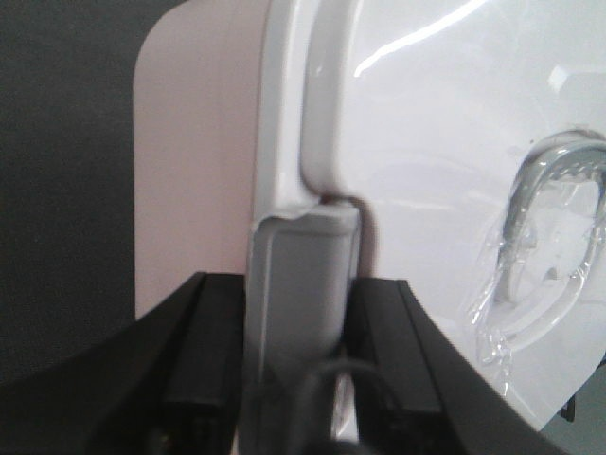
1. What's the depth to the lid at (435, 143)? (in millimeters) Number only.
112
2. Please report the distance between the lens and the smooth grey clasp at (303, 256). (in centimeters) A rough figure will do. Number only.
9
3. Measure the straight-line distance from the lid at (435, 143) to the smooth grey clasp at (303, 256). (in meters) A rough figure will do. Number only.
0.04
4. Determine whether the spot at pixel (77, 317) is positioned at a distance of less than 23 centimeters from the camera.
no
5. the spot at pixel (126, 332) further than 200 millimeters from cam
no
